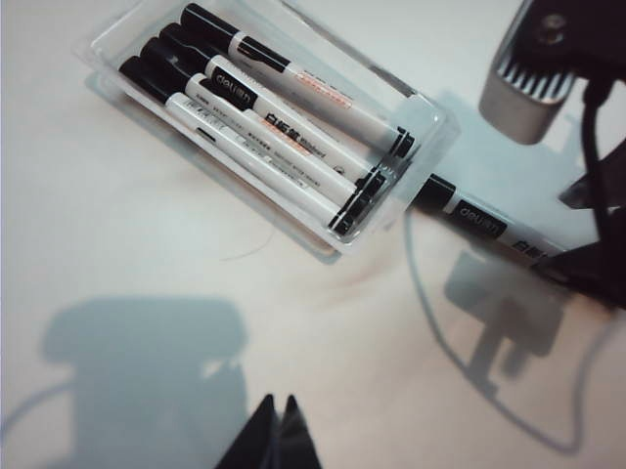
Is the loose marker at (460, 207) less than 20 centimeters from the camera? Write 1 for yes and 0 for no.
0
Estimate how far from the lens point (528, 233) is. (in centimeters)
Around 23.7 centimeters.
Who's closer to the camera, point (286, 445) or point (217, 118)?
Point (286, 445).
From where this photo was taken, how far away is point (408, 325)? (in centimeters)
Around 22.5 centimeters.
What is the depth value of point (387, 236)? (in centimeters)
Around 24.0 centimeters.
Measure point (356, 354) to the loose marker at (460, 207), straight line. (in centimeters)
Around 9.5 centimeters.
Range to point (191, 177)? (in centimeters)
Around 23.3 centimeters.
